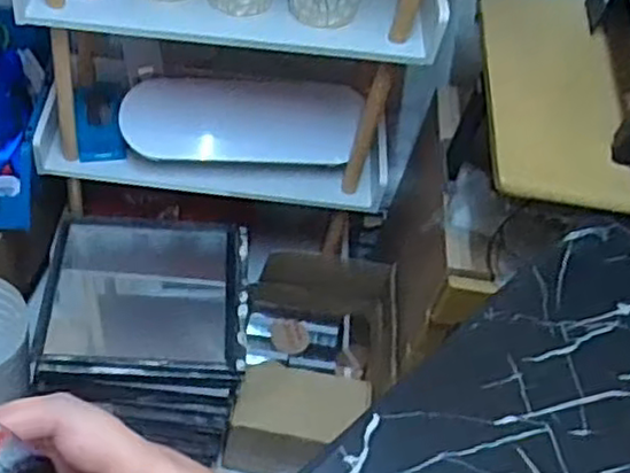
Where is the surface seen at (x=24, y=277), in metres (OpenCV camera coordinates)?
(-0.554, 0.077, 1.399)

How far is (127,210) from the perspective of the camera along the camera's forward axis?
1.561 meters

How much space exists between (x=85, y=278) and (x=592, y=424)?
104.1 cm

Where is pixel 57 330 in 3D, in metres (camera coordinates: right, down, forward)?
(-0.524, 0.190, 1.497)

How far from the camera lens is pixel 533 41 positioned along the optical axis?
122.6 centimetres

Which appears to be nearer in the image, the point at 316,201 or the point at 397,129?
the point at 316,201

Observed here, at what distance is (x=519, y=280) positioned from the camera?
0.949 m

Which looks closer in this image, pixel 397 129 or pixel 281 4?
pixel 281 4

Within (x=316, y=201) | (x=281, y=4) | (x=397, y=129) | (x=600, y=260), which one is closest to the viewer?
(x=600, y=260)

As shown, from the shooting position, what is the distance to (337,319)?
155.8 centimetres

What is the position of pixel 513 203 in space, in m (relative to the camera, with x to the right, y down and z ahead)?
(0.281, -0.045, 1.215)

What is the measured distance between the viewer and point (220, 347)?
1.243 m

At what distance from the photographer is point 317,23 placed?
1199 millimetres

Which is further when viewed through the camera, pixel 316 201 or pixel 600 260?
pixel 316 201

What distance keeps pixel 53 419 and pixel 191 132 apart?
3.881 ft

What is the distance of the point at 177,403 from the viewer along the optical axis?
1.263 meters

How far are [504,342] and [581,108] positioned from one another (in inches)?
16.82

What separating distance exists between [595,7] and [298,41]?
18.39 inches

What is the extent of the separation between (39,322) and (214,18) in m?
0.563

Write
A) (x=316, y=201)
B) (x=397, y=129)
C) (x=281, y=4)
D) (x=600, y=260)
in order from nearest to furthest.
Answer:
(x=600, y=260), (x=281, y=4), (x=316, y=201), (x=397, y=129)

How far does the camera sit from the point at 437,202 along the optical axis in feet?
4.187

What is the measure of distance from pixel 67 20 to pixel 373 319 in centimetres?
81.2

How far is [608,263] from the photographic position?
989 millimetres
